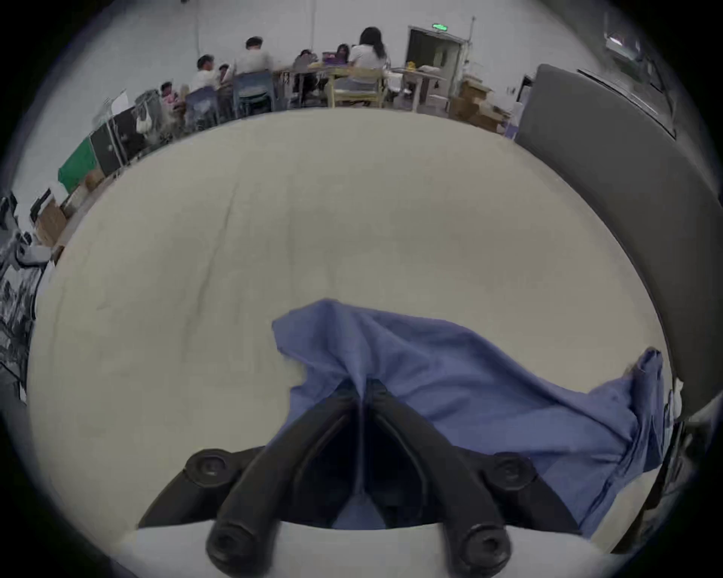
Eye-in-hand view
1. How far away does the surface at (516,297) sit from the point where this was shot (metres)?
Close to 0.193 m.
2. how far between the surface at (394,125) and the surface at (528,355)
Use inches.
I'd say 25.6 in.
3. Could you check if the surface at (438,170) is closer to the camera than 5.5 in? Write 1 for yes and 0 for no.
0
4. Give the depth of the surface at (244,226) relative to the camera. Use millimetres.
Somewhere near 222 mm.
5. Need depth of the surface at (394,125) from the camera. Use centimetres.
50.3 cm, roughly.
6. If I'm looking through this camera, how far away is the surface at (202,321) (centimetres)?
Around 15.7 cm.
